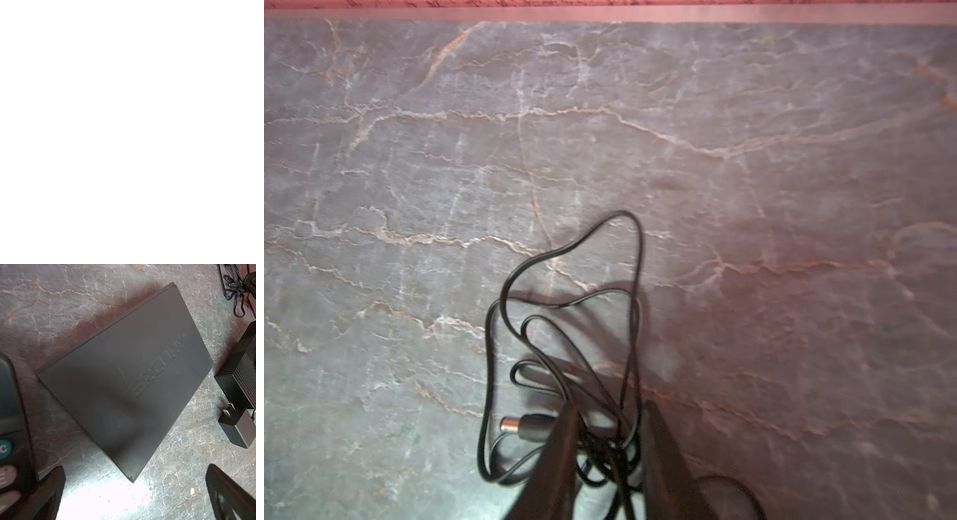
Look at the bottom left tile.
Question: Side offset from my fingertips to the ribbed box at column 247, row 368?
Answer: 0.172 m right

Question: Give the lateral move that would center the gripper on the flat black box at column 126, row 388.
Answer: 0.006 m left

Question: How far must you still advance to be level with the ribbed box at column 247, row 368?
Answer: 0.146 m

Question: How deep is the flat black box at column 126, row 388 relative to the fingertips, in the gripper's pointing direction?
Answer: 0.044 m

